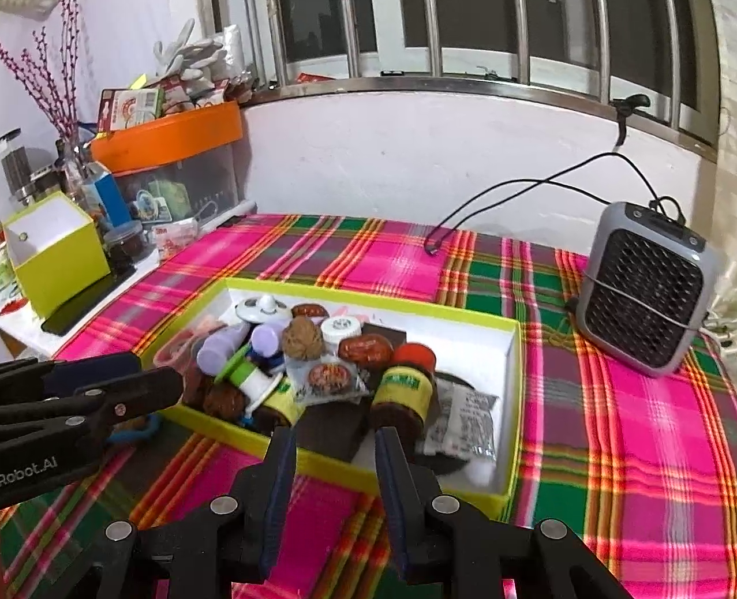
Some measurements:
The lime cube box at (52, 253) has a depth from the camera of 351 mm.
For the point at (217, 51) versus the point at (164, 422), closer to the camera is the point at (164, 422).
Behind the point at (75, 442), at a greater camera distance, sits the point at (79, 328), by 272 mm.
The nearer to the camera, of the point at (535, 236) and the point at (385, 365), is the point at (385, 365).
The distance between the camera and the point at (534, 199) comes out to 540 mm.
